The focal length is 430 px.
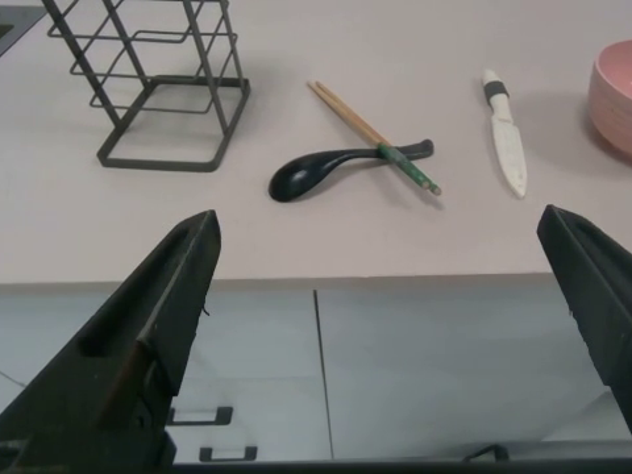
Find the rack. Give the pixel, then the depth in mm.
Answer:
(154, 66), 521 mm

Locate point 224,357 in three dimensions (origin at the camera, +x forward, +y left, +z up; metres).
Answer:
(0.451, 0.094, -0.125)

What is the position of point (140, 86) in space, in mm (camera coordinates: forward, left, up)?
(489, 193, 166)

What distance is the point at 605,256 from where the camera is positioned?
9.5 cm

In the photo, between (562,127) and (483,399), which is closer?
(562,127)

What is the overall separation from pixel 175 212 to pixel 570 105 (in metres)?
0.427

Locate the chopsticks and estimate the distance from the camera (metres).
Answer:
[358, 121], 0.418 metres

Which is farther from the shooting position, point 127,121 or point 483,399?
point 483,399

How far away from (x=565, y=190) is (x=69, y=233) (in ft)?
1.374

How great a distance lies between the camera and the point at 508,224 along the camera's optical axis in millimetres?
338

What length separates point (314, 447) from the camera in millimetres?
802

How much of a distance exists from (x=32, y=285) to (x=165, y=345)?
294mm

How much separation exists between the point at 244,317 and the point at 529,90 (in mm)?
403

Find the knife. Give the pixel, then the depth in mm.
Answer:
(504,116), 425 mm

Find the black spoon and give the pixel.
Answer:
(325, 169)

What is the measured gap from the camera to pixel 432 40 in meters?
0.565

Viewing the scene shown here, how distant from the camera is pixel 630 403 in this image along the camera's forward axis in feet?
0.261

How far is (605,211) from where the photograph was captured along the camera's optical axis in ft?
1.130

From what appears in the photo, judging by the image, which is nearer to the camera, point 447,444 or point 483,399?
point 483,399

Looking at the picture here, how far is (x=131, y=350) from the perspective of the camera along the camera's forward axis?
8.0 cm

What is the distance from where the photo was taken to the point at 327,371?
491 mm
